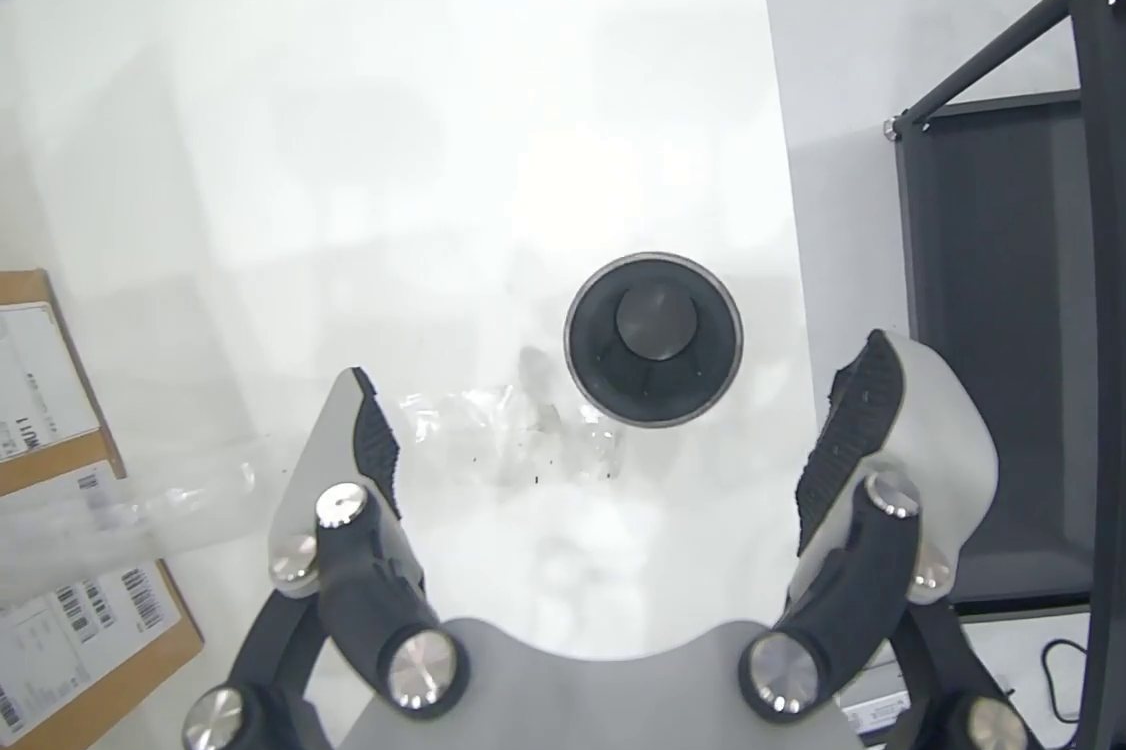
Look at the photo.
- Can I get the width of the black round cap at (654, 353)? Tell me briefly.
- 49 mm
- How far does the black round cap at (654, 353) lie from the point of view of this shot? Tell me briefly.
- I'd estimate 150 mm.
